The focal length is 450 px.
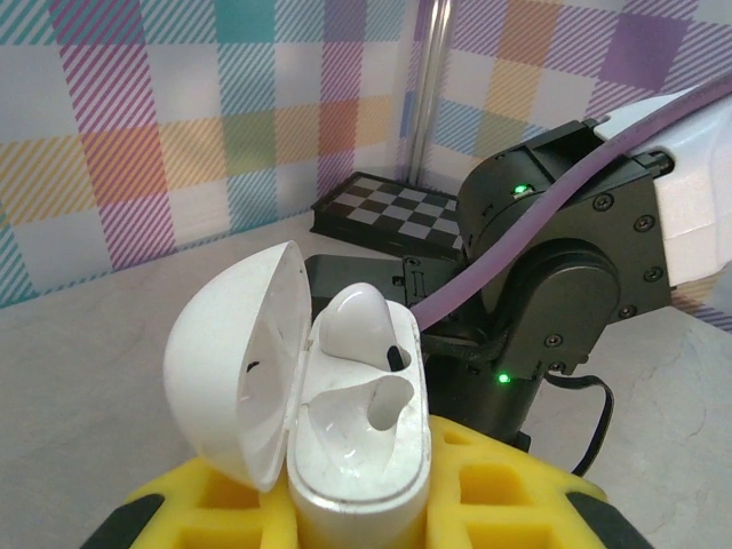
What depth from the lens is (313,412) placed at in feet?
0.22

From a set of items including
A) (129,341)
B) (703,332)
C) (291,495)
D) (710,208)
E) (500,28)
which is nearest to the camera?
(291,495)

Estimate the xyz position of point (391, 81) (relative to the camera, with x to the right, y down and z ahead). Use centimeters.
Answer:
(5.8, -35.1, 81.0)

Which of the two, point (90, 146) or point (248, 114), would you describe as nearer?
point (90, 146)

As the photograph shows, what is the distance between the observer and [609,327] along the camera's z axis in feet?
1.87

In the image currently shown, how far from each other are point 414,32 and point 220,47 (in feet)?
1.28

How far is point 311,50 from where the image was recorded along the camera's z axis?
2.156ft

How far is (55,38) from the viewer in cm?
43.8

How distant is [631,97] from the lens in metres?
0.65

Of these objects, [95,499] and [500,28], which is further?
[500,28]

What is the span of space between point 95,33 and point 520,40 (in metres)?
0.61

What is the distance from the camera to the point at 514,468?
0.07 metres

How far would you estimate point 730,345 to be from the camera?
56.3 cm

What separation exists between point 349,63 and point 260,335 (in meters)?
0.74

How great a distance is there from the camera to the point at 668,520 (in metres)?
0.36

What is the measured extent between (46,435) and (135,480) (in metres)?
0.09

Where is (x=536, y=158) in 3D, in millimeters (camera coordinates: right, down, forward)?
(72, -48, 181)
